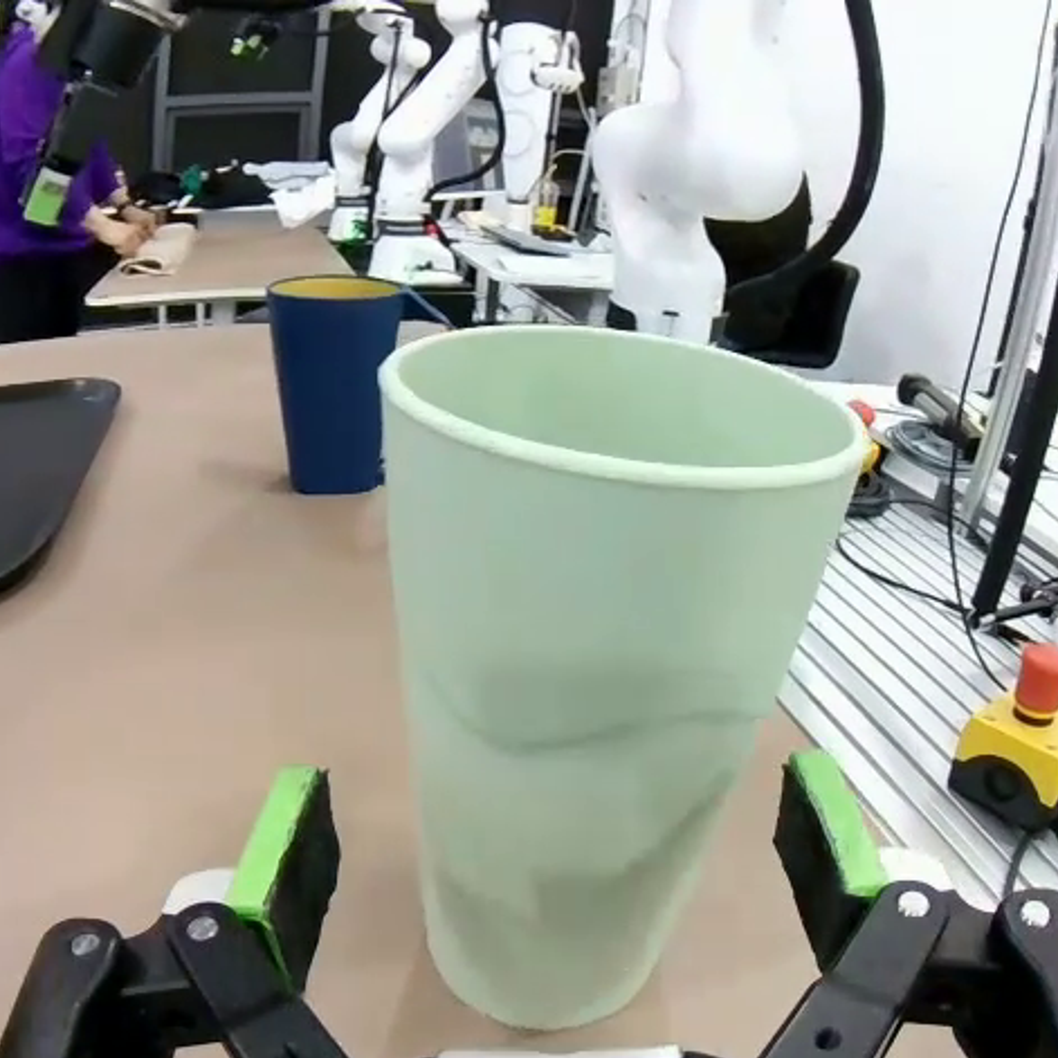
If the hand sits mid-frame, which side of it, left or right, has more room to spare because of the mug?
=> right
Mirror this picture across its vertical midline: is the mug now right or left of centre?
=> right
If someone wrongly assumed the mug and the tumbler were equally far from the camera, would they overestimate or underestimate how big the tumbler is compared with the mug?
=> overestimate
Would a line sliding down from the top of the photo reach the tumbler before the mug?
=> no
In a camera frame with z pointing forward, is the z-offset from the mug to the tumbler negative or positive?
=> negative
